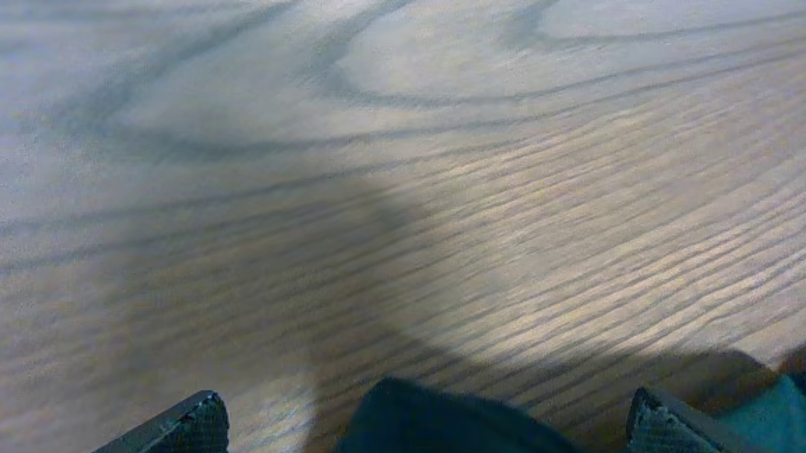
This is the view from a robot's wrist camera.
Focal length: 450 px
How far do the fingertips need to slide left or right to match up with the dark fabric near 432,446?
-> Right 6 millimeters
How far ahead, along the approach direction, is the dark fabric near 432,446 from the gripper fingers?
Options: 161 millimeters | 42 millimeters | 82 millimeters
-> 42 millimeters
